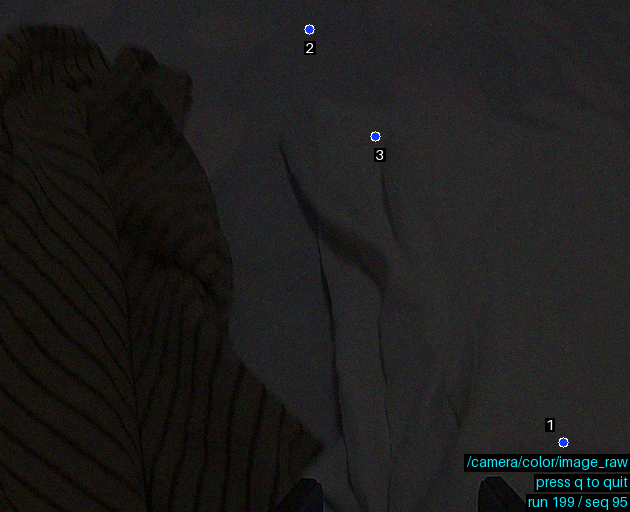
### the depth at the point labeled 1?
0.244 m

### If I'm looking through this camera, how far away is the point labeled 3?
0.374 m

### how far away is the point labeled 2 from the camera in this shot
0.471 m

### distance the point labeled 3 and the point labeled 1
0.230 m

